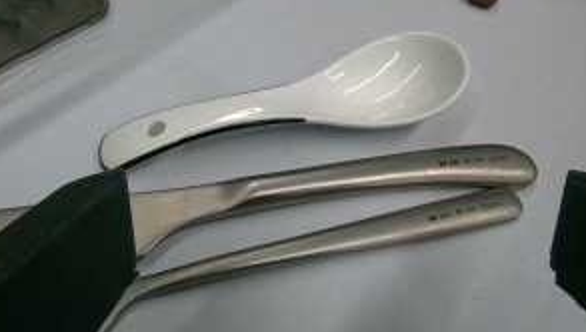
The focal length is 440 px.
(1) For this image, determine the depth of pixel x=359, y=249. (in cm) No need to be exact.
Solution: 14 centimetres.
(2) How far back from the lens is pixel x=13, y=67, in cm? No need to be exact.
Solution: 17 centimetres.
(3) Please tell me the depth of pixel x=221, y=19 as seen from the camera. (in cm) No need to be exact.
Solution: 19 centimetres.
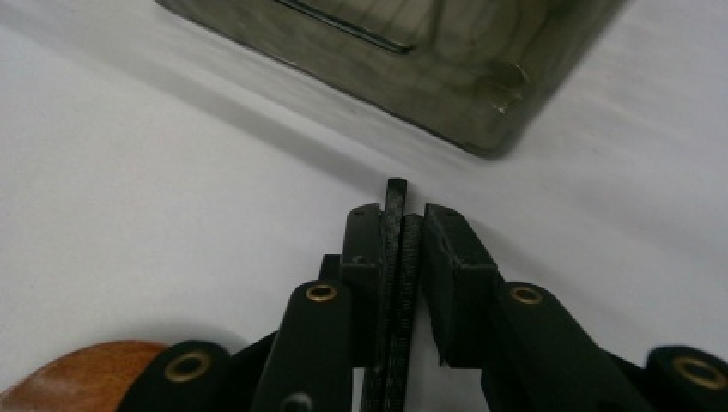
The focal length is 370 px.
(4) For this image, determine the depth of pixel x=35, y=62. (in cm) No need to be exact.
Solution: 14 centimetres.
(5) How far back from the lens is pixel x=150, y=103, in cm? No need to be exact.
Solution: 13 centimetres.
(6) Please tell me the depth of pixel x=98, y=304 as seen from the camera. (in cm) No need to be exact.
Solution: 11 centimetres.
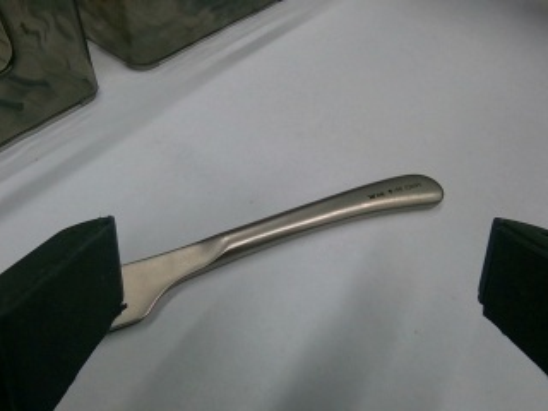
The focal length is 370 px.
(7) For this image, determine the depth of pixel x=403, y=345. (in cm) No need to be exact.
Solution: 13 centimetres.
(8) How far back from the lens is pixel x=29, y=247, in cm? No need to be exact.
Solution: 13 centimetres.
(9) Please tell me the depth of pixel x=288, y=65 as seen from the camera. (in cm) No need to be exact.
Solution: 23 centimetres.
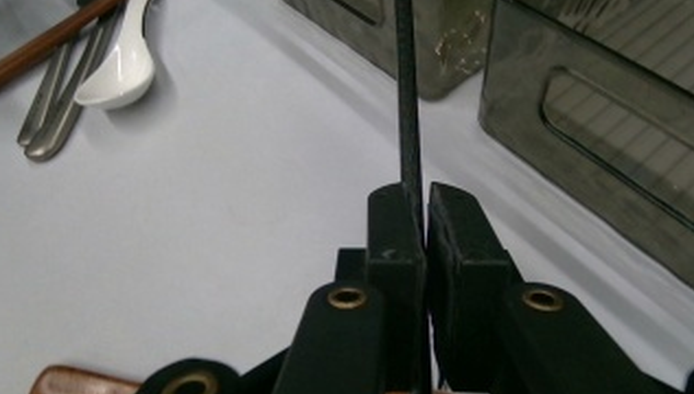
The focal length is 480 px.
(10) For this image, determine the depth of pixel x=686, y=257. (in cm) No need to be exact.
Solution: 17 centimetres.
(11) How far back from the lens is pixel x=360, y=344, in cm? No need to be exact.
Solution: 6 centimetres.
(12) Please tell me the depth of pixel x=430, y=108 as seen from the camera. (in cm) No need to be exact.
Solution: 25 centimetres.
